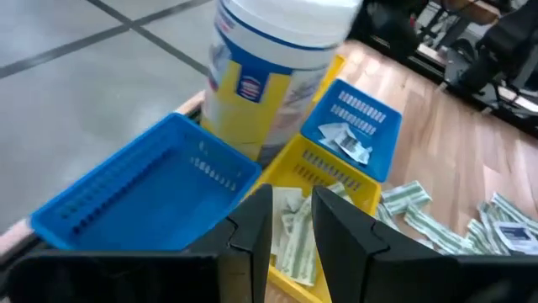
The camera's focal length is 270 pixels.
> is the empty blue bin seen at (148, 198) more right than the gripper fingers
No
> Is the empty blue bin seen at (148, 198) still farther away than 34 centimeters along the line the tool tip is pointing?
No
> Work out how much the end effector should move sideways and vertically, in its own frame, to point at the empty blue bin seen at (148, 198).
Left 13.4 centimeters, down 8.0 centimeters
